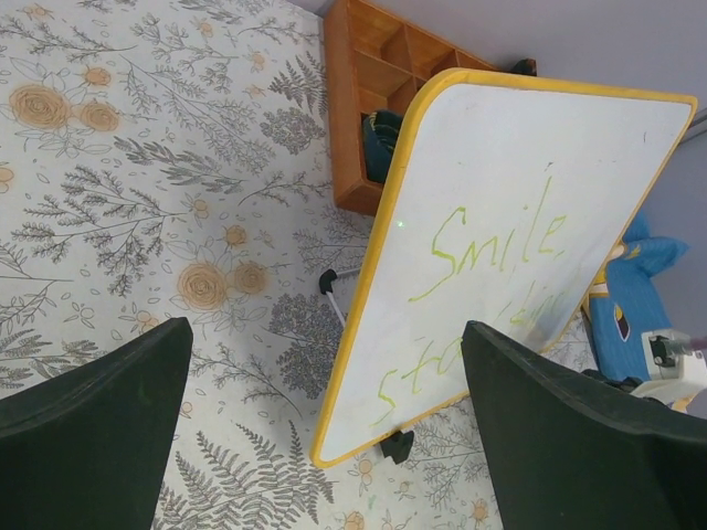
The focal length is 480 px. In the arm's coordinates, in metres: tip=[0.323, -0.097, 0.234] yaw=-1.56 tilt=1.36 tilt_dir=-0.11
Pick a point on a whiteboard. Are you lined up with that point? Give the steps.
Whiteboard: at (517, 221)
Where the gripper would land, going straight down: (164, 422)
Error right in the picture ≈ 0.168 m
Error up in the picture ≈ 0.119 m
Picture right, in the arm's axes = (cos(yaw), sin(yaw)) = (cos(-1.56), sin(-1.56)) = (0.011, -1.000)
Picture up, in the arm's axes = (-sin(yaw), cos(yaw)) = (1.000, 0.011)
Move = error right × picture right + error up × picture up = 0.168 × (0.011, -1.000) + 0.119 × (1.000, 0.011) = (0.121, -0.167) m
Goal = tip + move = (0.323, -0.097) + (0.121, -0.167) = (0.444, -0.264) m
Length of the move = √(0.121² + (-0.167)²) = 0.206 m
Lined up (within 0.02 m)? 0.206 ≥ 0.02, so no
